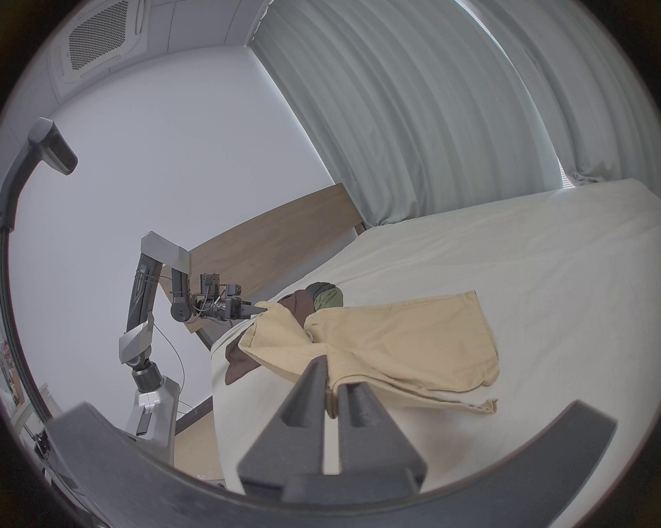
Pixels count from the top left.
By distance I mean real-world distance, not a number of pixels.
distance from point column 370, row 184 to point column 302, row 224 is roughly 0.62 metres
The depth of point column 304, row 249 is 1.22 metres.
The z-distance from the camera to point column 247, row 415 is 0.32 metres.
